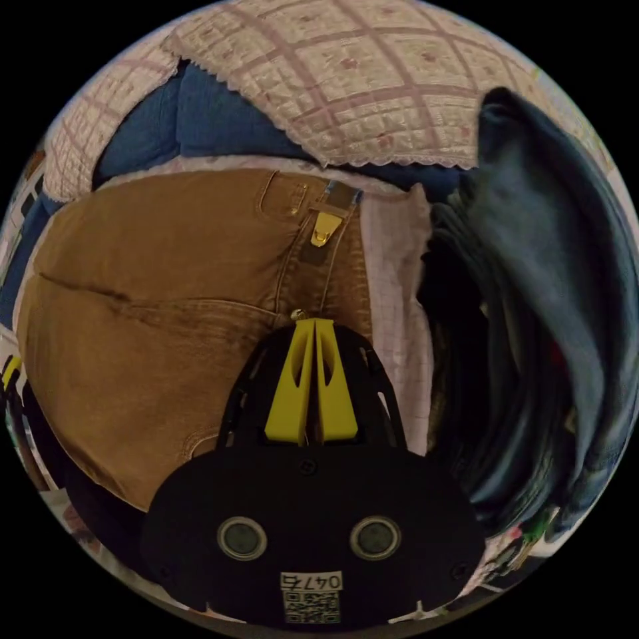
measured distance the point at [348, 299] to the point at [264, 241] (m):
0.13
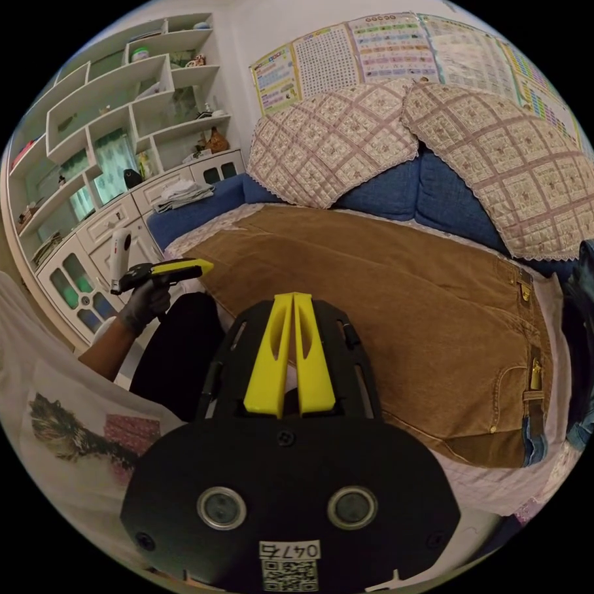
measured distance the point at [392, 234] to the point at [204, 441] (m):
0.68
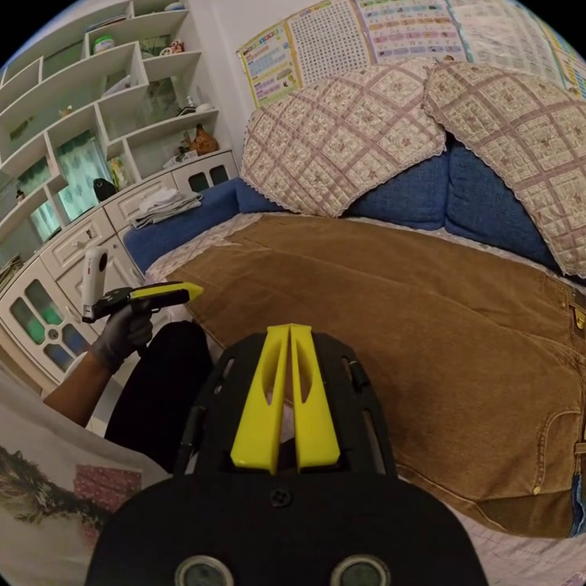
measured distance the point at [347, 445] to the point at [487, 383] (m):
0.31
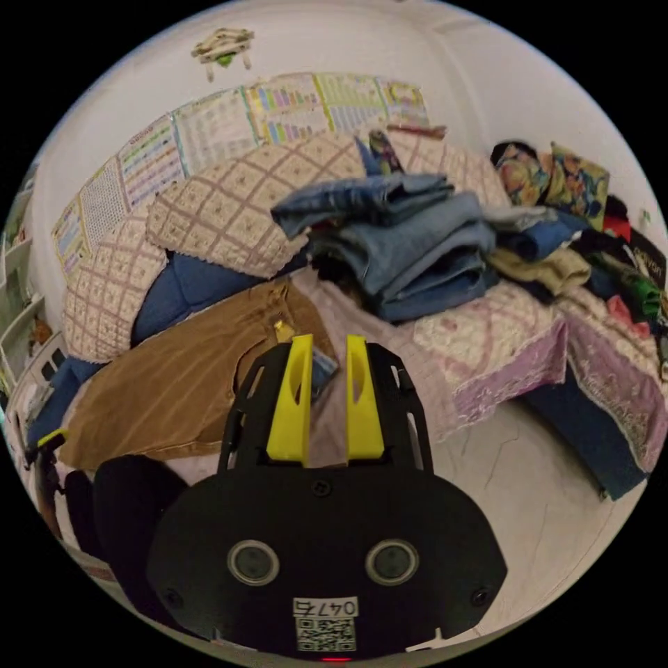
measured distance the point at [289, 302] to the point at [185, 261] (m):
0.58
